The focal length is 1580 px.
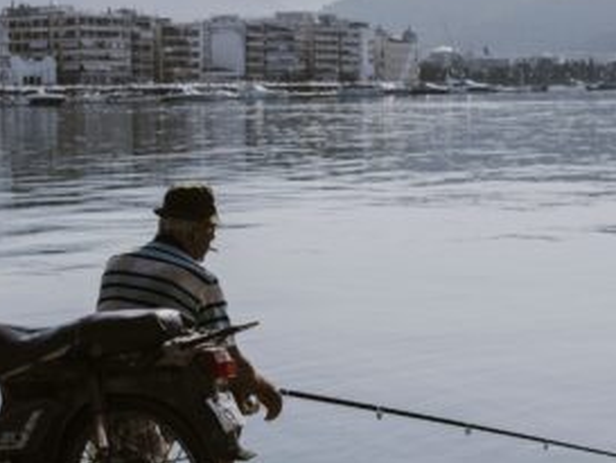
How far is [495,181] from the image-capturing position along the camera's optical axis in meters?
51.8

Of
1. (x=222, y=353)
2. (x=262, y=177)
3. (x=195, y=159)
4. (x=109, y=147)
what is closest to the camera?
(x=222, y=353)

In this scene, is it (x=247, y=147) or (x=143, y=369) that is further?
(x=247, y=147)

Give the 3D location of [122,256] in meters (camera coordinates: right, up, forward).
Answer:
(-0.77, -0.10, 6.52)

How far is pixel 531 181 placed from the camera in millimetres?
51465

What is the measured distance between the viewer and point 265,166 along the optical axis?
197ft

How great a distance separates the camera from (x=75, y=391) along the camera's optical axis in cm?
612

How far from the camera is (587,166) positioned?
201 feet

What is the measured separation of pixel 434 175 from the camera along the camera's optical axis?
183 ft

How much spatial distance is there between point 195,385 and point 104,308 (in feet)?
2.29

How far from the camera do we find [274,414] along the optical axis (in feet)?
21.4

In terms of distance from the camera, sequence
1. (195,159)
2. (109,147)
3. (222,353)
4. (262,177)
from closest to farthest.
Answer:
1. (222,353)
2. (262,177)
3. (195,159)
4. (109,147)

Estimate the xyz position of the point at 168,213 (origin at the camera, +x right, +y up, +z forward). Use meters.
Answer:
(-0.57, 0.07, 6.48)

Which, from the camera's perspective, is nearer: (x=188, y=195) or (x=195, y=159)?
(x=188, y=195)

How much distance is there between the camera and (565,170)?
190 ft

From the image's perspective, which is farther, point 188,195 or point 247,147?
point 247,147

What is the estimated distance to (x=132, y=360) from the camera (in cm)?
598

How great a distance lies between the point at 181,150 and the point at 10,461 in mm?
69925

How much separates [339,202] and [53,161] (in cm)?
2642

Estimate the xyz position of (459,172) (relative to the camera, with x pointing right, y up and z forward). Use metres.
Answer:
(5.43, 2.12, 57.36)

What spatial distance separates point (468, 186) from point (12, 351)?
4365cm

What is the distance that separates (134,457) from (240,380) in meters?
0.55

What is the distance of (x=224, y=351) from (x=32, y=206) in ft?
113
